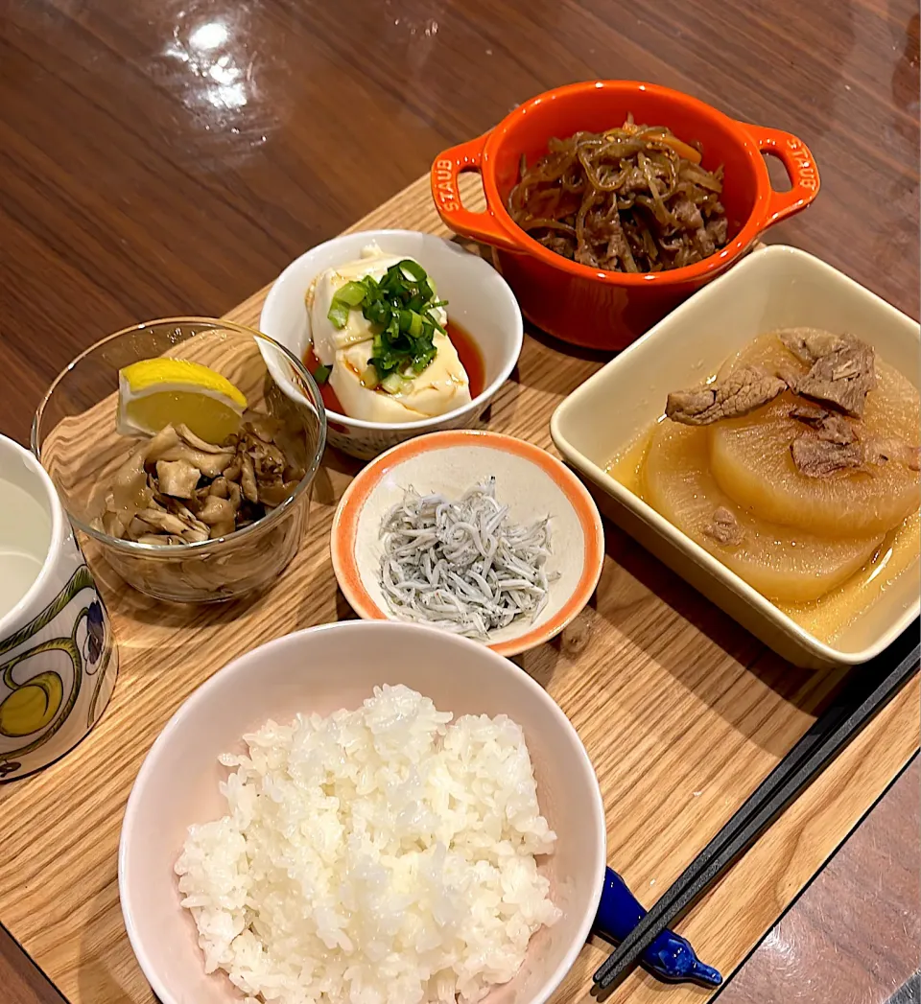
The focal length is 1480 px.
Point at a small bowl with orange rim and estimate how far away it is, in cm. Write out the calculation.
Location: (469, 538)
Endpoints: (333, 522), (603, 556)
Size in the image = sqrt((603 - 333)^2 + (556 - 522)^2) = 272 px
Real size ≈ 8.3 cm
Distance from the camera = focal length * real size / size in the image = 1480 * 8.3 / 272 = 45.2 cm
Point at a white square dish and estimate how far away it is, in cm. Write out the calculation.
Location: (689, 362)
Endpoints: (720, 278), (762, 640)
Size in the image = sqrt((762 - 720)^2 + (640 - 278)^2) = 364 px
Real size ≈ 12.2 cm
Distance from the camera = focal length * real size / size in the image = 1480 * 12.2 / 364 = 49.6 cm
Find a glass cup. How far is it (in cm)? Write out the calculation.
Location: (106, 452)
Endpoints: (82, 354), (290, 560)
Size in the image = sqrt((290 - 82)^2 + (560 - 354)^2) = 293 px
Real size ≈ 9.1 cm
Distance from the camera = focal length * real size / size in the image = 1480 * 9.1 / 293 = 46.0 cm
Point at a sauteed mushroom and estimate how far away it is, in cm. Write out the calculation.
Location: (200, 482)
Endpoints: (94, 520), (297, 454)
Size in the image = sqrt((297 - 94)^2 + (520 - 454)^2) = 213 px
Real size ≈ 6.5 cm
Distance from the camera = focal length * real size / size in the image = 1480 * 6.5 / 213 = 45.2 cm
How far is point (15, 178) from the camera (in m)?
0.598
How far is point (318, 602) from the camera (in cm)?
46.6
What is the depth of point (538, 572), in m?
0.448
